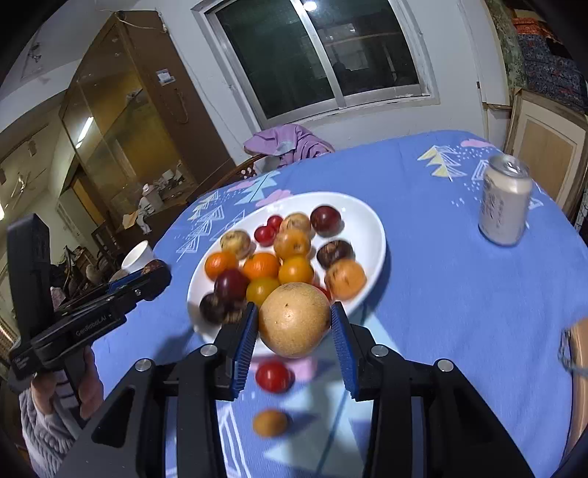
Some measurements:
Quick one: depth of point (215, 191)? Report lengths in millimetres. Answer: 676 millimeters.
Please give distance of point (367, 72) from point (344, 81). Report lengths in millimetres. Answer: 152 millimeters.
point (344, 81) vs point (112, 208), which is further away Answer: Point (112, 208).
